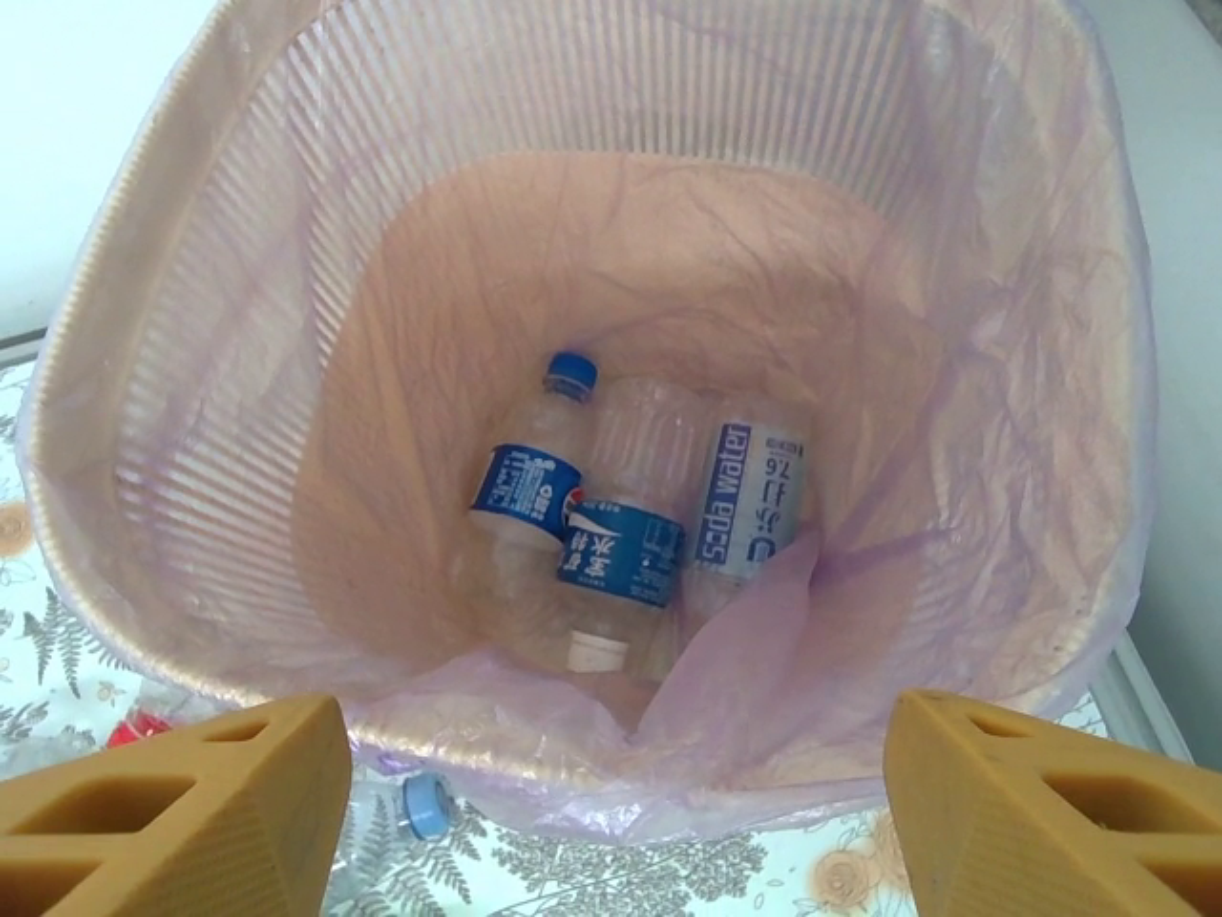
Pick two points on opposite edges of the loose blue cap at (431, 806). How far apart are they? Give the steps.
Physical size ~ 2.6 cm
Endpoints: (401, 806), (451, 806)
Size in the image = 451 - 401 = 50 px
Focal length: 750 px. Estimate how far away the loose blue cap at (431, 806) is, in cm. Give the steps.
Distance from the camera = focal length * physical size / size in the image = 750 * 2.6 / 50 = 39.0 cm
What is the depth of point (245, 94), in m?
0.23
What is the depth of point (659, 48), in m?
0.26
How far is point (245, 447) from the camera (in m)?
0.24
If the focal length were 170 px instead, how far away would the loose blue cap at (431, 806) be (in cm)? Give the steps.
Distance from the camera = focal length * physical size / size in the image = 170 * 2.6 / 50 = 8.8 cm
